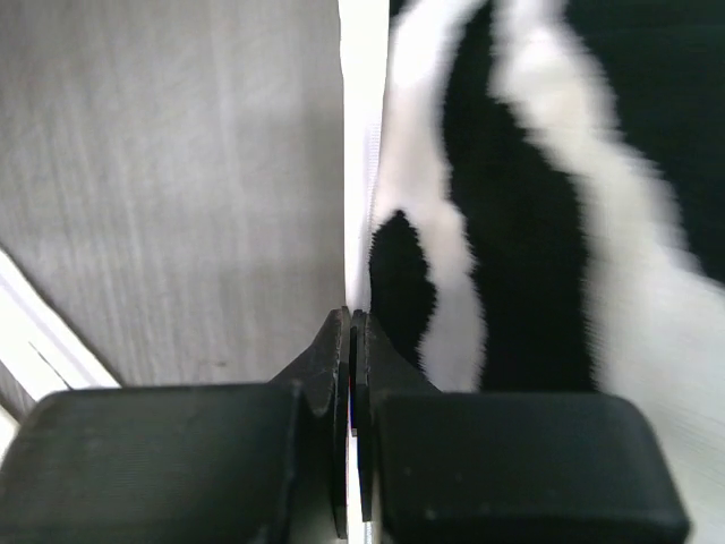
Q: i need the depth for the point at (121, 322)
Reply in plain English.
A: Roughly 15.8 centimeters.
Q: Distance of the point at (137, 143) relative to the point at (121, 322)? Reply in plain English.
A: Close to 6.3 centimeters.
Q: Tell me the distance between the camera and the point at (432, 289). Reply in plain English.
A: I'd estimate 13.9 centimeters.
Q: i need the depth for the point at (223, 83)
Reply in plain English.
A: Somewhere near 14.5 centimeters.
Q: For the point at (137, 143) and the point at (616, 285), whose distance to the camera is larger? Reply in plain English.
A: The point at (137, 143), I'd say.
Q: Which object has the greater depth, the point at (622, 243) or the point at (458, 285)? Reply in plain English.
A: The point at (458, 285) is the farther one.
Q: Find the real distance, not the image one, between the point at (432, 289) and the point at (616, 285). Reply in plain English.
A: 5.3 centimeters or so.
